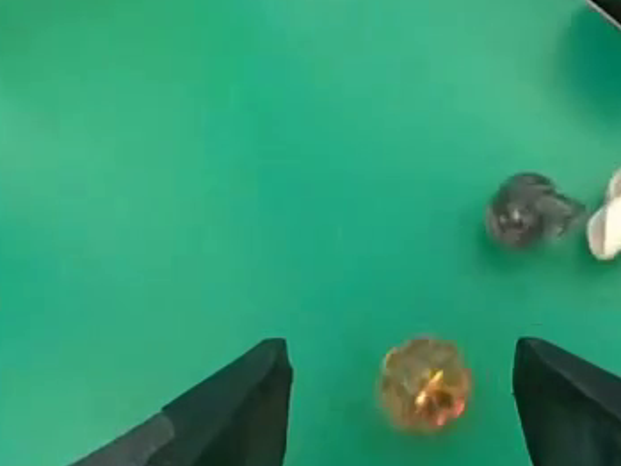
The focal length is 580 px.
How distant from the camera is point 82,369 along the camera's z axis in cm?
16.0

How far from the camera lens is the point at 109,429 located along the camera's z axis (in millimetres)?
151

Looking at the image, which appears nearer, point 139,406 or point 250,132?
point 139,406

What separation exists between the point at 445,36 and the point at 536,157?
0.06 metres

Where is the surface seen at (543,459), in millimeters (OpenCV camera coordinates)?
(38, 37, 89)

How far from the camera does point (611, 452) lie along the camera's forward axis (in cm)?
6.9

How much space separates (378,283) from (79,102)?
0.12 m

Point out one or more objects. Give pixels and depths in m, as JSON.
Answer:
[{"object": "dark trinket", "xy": [531, 210], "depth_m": 0.159}, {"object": "orange trinket", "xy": [422, 385], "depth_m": 0.140}]

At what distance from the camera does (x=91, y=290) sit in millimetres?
170

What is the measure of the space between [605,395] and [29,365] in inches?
5.80

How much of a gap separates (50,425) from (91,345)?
0.02 m

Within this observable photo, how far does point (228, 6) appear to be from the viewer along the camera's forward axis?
216mm

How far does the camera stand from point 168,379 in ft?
0.51

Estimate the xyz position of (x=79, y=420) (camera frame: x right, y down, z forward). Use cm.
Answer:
(-6.1, 5.0, 15.3)

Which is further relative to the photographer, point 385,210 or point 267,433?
point 385,210

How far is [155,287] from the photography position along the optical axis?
0.17 m

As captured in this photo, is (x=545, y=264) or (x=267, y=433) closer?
(x=267, y=433)

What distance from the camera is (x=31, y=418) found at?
15.5 cm
